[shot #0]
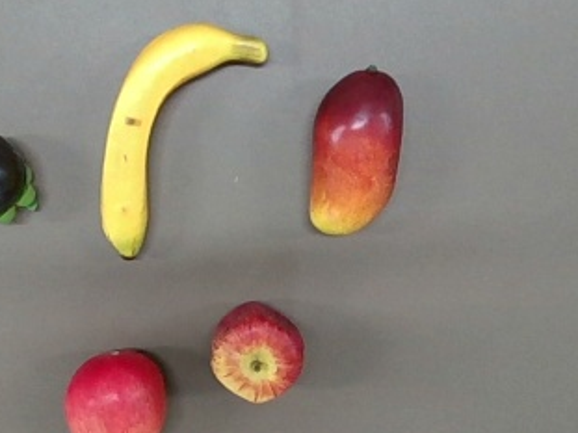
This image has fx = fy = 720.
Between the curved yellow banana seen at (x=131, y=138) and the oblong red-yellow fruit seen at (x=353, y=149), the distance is 6 inches.
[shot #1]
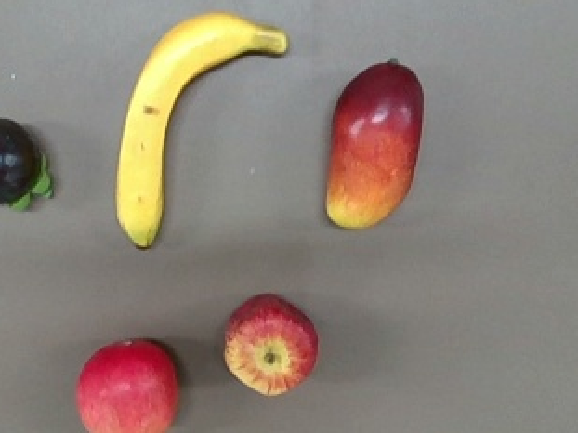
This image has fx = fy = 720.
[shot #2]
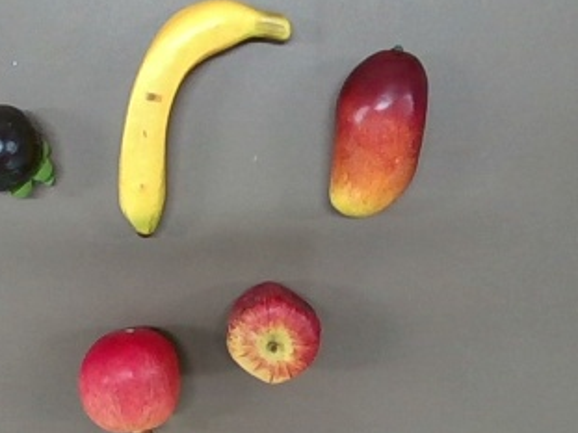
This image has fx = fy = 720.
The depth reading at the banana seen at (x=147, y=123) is 20 inches.
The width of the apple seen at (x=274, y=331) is 3 inches.
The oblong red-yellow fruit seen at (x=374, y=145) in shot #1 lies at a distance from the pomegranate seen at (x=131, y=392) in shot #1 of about 10 inches.
